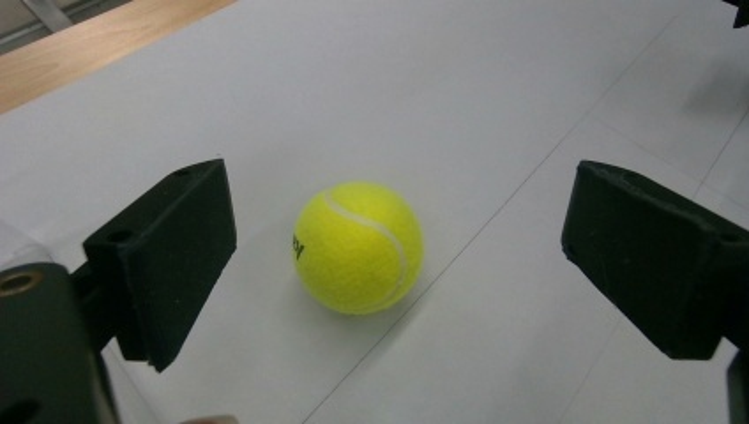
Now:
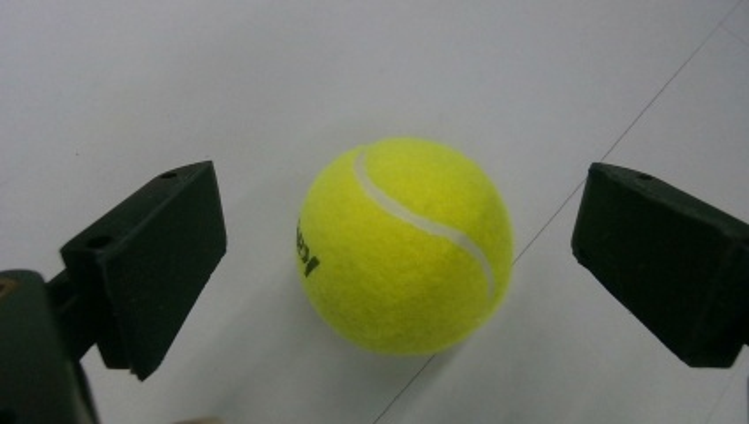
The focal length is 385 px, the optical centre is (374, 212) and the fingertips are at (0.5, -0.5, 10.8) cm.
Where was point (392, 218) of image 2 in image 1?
[342, 217]
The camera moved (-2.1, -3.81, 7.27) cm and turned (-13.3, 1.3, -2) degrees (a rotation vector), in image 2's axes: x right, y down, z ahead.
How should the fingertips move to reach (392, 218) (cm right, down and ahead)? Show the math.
In image 1: (342, 217)
Lens distortion: small
Without the rotation = (342, 217) rotated by (13.3, -1.3, 2) degrees = (334, 125)
Parallax in y = 125 − 218 = -93 px
Pixels from centre = 125 − 212 = -87 px
Depth = (focal length × move down − pixels from centre × move ahead) ÷ parallax = (385 × (-3.81) − (-87) × 7.27) ÷ (-93) = (-1466.85 − (-632.49)) ÷ (-93) = -834.36 ÷ (-93) = 9.0 cm
Right of the camera = (x − centre x) × depth ÷ focal length = (392 − 374) × 9.0 ÷ 385 = 0.4 cm
Down from the camera = (y − centre y) × depth ÷ focal length = (218 − 212) × 9.0 ÷ 385 = 0.1 cm
From the fingertips = (right, down, depth) − fingertips = (0.4, 0.1, 9.0) − (0.5, -0.5, 10.8) = (-0.1, 0.6, -1.8) cm
Is that point where the fingertips would close? yes
